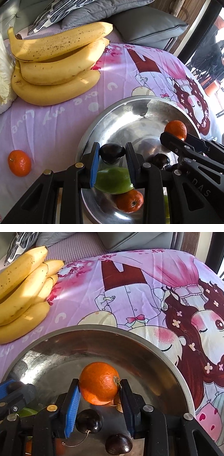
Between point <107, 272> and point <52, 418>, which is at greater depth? point <107, 272>
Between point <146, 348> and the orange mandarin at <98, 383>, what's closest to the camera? the orange mandarin at <98, 383>
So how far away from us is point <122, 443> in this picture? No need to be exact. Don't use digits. eleven centimetres
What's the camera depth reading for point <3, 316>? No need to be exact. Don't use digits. sixteen centimetres
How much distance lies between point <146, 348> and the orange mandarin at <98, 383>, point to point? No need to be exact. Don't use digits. six centimetres
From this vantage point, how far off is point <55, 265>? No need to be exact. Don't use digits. twenty-one centimetres
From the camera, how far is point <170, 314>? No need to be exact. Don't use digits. nineteen centimetres
